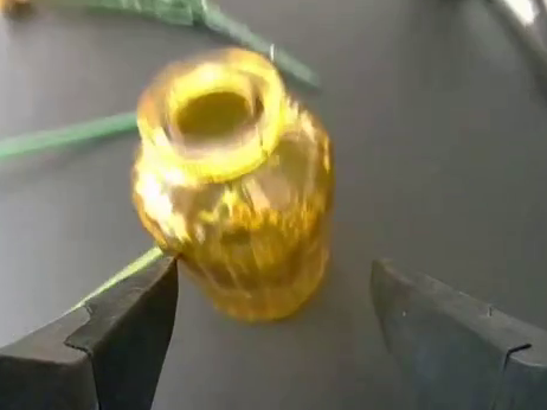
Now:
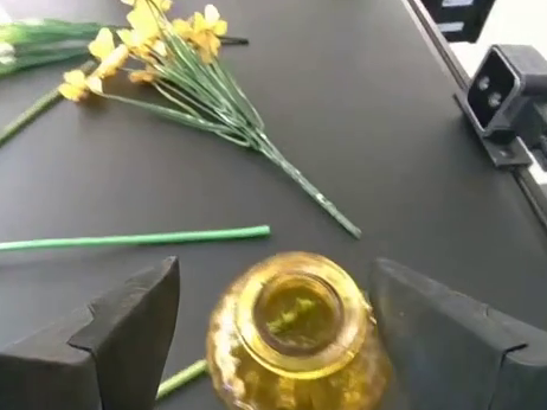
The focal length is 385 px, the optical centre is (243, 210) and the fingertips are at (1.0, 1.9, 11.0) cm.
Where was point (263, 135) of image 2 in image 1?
[205, 6]
